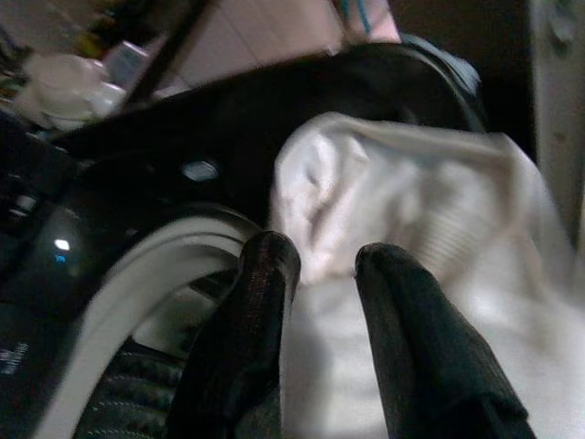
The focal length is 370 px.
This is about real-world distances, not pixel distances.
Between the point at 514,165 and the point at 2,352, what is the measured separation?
0.431 metres

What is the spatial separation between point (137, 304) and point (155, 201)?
0.177 m

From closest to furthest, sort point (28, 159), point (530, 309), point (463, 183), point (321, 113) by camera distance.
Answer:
point (530, 309) → point (463, 183) → point (321, 113) → point (28, 159)

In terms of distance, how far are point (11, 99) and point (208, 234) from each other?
3.083 feet

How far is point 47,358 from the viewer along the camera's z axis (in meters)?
0.379

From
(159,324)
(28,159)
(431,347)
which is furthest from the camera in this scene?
(159,324)

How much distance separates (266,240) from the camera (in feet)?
0.308

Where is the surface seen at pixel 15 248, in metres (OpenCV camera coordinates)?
(-0.261, 0.027, 0.343)

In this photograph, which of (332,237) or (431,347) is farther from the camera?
(332,237)

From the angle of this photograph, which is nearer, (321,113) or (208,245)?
(321,113)

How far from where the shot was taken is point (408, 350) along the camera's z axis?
0.064 meters

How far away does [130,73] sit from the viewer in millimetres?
859

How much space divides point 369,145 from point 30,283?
34.5 centimetres

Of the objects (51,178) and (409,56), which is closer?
(409,56)

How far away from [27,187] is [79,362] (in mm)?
234

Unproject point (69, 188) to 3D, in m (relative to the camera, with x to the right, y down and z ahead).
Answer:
(-0.234, -0.032, 0.382)

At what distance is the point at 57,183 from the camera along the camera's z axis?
0.372 meters

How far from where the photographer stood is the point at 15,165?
1.123 ft

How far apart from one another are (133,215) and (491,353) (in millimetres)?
419

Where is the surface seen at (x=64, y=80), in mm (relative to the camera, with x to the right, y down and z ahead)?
(-548, -330, 873)

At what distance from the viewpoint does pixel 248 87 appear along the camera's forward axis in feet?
0.941

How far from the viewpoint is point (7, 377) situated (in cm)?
34.0

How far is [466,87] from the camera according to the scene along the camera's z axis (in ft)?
0.763
